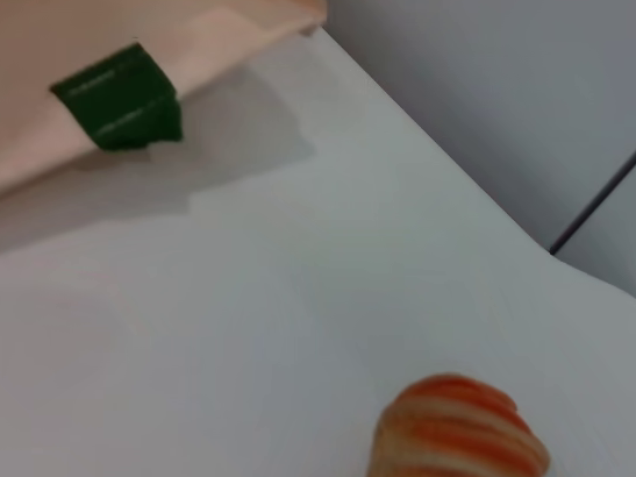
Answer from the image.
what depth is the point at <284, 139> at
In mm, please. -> Roughly 340 mm from the viewpoint.
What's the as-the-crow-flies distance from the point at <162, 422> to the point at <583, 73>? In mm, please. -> Looks like 241 mm.
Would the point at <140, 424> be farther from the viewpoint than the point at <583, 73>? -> No
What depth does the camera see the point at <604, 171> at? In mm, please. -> It's about 336 mm away.
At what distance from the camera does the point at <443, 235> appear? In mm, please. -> The camera is 330 mm from the point at <443, 235>.
